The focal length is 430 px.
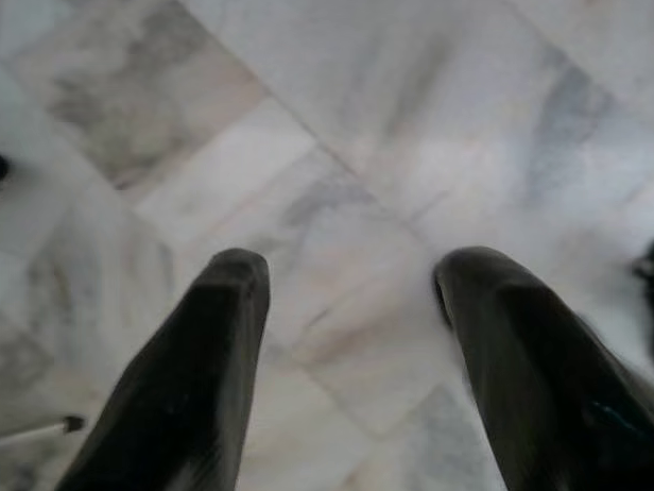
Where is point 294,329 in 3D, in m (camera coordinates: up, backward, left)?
(-0.136, -0.695, 0.051)

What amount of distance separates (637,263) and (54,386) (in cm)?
103.6

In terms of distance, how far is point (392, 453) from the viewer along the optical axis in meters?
0.675

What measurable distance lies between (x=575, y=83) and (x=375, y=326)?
45.4cm

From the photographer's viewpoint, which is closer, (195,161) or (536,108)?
(536,108)

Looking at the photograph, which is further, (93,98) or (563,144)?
(93,98)

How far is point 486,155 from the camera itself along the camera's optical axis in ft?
2.049

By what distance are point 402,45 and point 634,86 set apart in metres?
0.325

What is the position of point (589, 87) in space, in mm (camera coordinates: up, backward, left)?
(221, -596, -368)

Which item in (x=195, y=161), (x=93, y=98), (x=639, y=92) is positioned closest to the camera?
(x=639, y=92)

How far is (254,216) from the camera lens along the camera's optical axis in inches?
27.50

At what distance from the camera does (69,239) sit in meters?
0.839

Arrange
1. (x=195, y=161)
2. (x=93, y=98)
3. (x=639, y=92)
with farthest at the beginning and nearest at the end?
1. (x=93, y=98)
2. (x=195, y=161)
3. (x=639, y=92)

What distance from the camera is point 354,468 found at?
2.262 feet

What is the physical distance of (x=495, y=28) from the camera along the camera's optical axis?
2.014 feet

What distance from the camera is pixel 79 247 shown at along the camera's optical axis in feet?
2.735

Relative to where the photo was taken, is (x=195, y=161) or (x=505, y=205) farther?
(x=195, y=161)

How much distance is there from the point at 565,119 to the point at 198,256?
1.979ft

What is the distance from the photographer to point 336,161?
66.8 centimetres

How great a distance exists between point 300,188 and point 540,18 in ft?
1.386

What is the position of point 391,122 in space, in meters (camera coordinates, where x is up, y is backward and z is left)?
(0.184, -0.648, -0.097)

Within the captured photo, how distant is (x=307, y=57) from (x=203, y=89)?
0.187m

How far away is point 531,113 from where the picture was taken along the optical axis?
0.611 metres
